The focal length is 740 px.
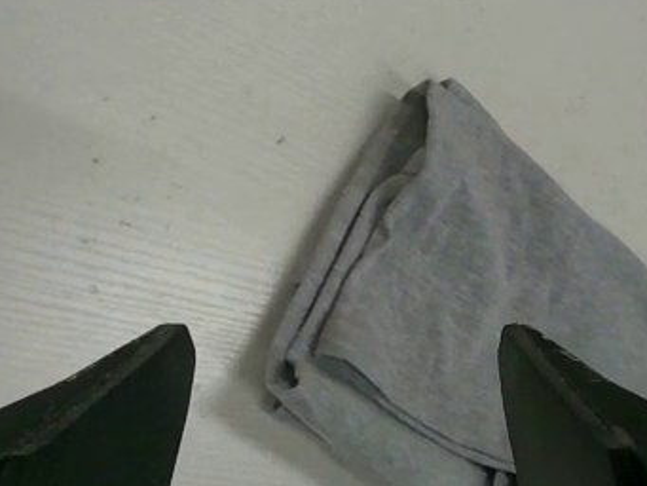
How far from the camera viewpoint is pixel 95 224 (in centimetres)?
26.2

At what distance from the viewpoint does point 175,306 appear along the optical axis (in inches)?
10.71

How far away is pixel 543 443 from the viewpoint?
0.111m

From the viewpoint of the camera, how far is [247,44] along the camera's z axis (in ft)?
1.024

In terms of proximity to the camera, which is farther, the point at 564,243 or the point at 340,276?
the point at 564,243

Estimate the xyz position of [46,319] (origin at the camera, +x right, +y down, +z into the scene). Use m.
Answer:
(-0.090, 0.025, 0.246)

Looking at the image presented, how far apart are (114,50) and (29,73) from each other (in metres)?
0.033

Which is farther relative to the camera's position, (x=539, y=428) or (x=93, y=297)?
(x=93, y=297)

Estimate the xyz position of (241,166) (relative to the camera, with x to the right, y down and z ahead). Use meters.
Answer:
(-0.032, -0.031, 0.299)

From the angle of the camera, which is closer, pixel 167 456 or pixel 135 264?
pixel 167 456

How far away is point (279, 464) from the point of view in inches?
11.11

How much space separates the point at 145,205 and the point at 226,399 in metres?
0.077

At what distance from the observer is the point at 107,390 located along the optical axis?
108 mm

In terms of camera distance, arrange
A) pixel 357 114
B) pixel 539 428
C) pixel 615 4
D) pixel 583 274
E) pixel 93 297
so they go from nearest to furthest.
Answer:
pixel 539 428, pixel 93 297, pixel 357 114, pixel 583 274, pixel 615 4

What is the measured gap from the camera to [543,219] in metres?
0.358

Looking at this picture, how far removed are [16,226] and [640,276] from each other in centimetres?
30.6

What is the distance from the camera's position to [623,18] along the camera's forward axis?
1.599 ft

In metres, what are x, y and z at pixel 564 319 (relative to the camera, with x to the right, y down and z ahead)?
(0.119, 0.038, 0.359)

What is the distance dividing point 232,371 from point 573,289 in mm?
182

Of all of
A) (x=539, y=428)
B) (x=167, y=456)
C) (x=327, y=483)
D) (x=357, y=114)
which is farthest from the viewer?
(x=357, y=114)

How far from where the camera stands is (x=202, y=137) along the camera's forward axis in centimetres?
29.2

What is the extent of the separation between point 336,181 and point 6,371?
0.153 meters

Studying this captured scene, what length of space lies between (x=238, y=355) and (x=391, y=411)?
2.75 inches
